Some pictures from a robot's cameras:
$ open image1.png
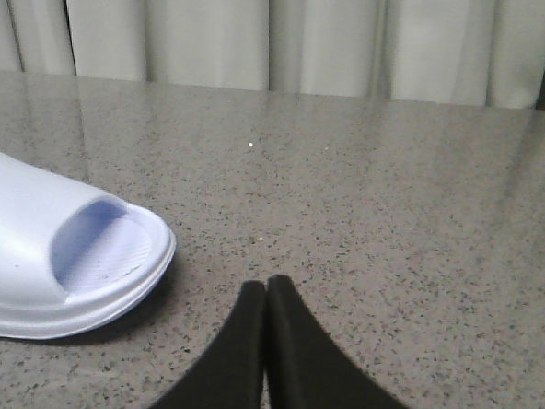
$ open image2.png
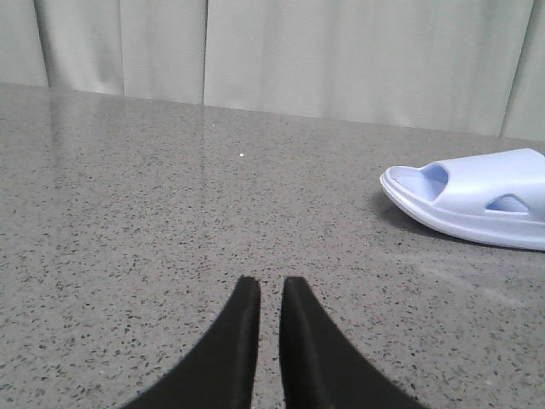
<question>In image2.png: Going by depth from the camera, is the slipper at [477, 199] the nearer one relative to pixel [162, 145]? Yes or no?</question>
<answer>Yes.</answer>
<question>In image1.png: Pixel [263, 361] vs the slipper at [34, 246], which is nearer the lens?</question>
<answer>Checking pixel [263, 361] against the slipper at [34, 246], the one with less depth is pixel [263, 361].</answer>
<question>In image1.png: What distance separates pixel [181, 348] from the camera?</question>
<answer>The distance between the lens and pixel [181, 348] is 0.207 meters.</answer>
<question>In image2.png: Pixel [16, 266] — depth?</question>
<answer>In camera coordinates, pixel [16, 266] has a depth of 0.252 meters.</answer>
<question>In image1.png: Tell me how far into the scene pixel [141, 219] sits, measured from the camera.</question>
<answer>The z-distance from the camera to pixel [141, 219] is 0.256 meters.</answer>
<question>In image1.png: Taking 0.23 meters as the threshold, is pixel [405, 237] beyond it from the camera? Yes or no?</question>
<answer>Yes.</answer>
